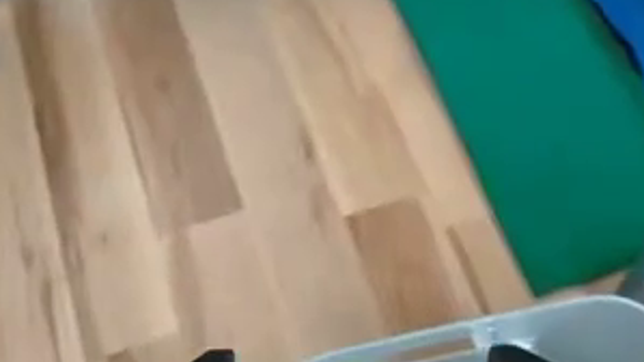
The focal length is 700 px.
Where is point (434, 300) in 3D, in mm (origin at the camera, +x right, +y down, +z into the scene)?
(51, 55, 316)

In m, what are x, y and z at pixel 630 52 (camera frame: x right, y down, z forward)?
(0.163, -0.067, 0.380)

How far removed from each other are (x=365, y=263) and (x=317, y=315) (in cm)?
3.4

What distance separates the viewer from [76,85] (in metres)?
0.371

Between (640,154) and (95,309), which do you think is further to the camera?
(640,154)

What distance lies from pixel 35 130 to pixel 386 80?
18.3 cm

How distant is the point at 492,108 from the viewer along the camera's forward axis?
0.365 m

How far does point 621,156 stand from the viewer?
0.352 metres

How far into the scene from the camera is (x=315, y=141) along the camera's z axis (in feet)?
1.168

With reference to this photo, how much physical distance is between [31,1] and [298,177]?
18.9 centimetres

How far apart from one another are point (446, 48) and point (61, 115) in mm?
206

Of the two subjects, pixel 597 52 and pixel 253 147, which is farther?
pixel 597 52

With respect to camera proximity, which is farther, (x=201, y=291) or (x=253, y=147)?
(x=253, y=147)

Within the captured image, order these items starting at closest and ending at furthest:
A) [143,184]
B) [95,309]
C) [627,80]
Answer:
1. [95,309]
2. [143,184]
3. [627,80]

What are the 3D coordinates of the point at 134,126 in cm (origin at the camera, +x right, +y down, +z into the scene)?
(-9.6, -2.8, 35.9)

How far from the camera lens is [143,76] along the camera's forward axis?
37.4 centimetres

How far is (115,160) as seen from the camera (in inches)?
13.72

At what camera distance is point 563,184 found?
344mm

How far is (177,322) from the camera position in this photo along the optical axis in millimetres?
308

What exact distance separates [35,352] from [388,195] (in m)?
0.179

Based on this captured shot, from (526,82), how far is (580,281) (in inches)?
4.38

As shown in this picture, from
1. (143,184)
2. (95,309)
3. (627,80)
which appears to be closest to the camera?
(95,309)

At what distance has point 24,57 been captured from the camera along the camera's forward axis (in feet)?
1.242
